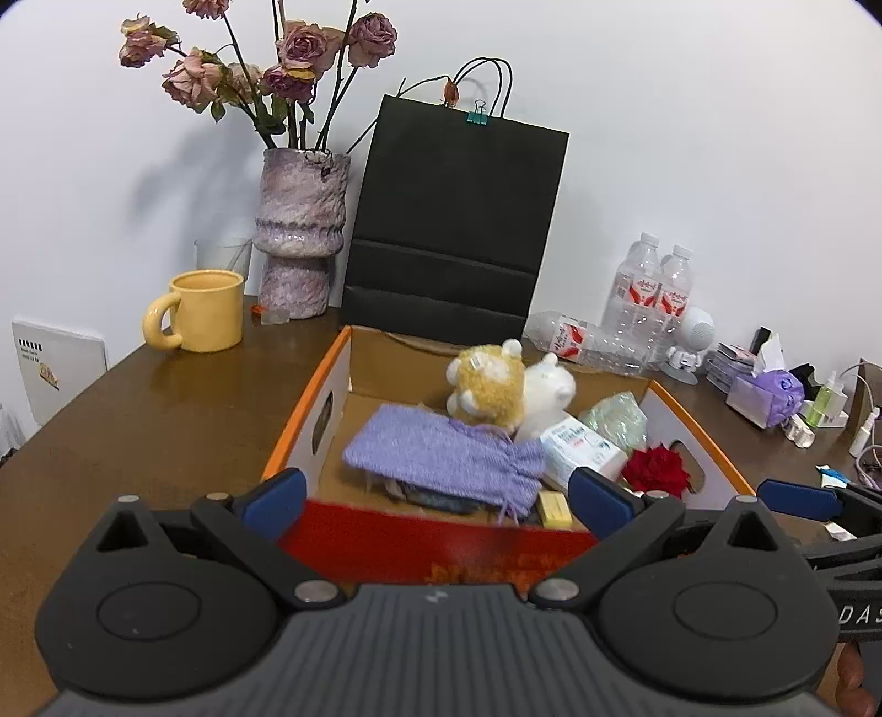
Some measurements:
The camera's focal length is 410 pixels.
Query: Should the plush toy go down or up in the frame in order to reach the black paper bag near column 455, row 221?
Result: up
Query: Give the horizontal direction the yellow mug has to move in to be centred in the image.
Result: right
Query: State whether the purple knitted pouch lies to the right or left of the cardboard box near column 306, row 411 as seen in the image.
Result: right
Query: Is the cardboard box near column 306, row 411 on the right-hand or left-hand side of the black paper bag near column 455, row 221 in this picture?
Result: left
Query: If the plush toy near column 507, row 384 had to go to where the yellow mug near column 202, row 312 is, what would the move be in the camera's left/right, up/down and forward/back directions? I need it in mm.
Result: left by 320 / up by 75 / forward by 95
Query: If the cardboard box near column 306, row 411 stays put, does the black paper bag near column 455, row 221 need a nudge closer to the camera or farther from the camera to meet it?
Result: closer
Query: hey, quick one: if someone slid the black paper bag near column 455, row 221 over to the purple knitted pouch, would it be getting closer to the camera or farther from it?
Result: closer
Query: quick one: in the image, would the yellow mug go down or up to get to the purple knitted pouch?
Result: down
